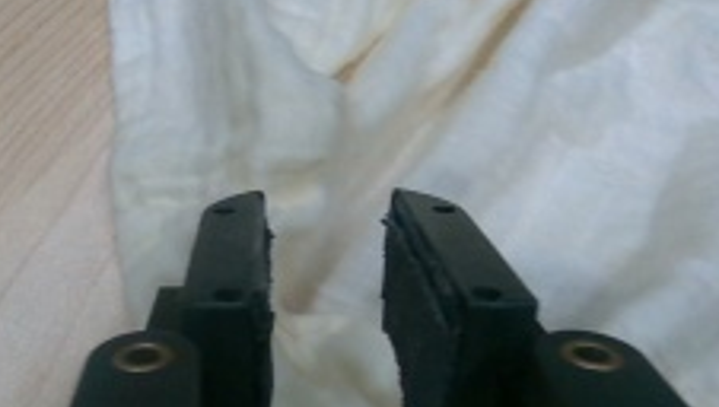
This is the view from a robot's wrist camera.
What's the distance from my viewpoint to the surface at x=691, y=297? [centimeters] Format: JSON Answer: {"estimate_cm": 13.9}
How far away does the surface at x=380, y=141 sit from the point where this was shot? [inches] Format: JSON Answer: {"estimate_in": 6.2}
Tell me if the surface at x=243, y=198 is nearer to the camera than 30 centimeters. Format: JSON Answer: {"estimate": true}
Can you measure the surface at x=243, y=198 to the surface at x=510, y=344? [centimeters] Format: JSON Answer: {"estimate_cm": 4.7}
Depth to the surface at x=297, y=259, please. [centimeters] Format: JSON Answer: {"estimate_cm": 13.7}
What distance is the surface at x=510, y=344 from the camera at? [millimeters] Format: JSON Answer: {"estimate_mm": 78}
